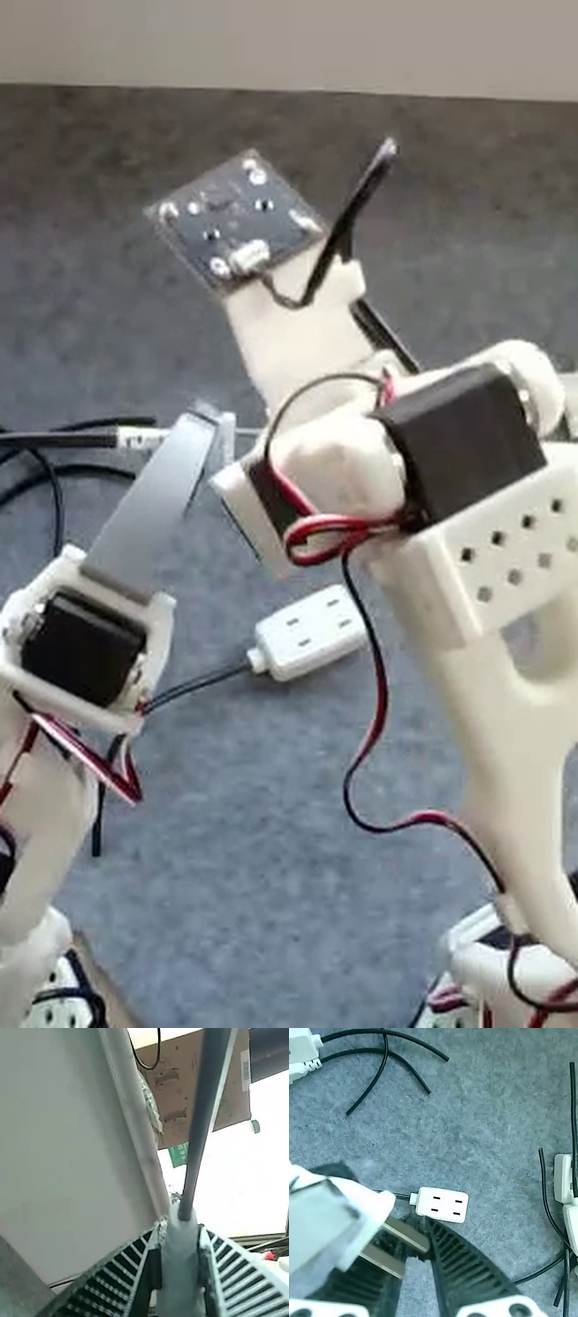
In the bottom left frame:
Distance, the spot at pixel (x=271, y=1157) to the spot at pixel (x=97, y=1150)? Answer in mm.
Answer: 790 millimetres.
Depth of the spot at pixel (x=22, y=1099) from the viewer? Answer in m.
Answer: 0.494 metres.
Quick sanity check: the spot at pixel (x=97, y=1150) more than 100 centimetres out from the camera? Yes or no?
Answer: No.
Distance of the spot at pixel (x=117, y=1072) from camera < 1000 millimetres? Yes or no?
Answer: Yes.
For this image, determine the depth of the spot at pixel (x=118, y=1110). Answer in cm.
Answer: 54.8 centimetres.
